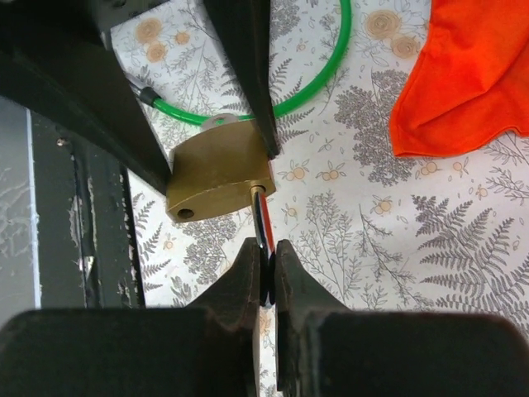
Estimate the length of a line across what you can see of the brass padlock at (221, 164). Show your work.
True size ≈ 4.4 cm
Endpoints: (171, 178), (266, 153)
Size in pixels = sqrt((266 - 171)^2 + (178 - 153)^2) = 98 px
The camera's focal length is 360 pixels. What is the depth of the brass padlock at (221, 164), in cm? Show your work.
Depth = focal length * true size / size in pixels = 360 * 4.4 / 98 = 16.2 cm
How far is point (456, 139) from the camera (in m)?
0.349
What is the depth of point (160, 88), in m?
0.449
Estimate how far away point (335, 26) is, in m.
0.416
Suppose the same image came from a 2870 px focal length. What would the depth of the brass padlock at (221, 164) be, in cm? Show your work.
Depth = focal length * true size / size in pixels = 2870 * 4.4 / 98 = 128.9 cm
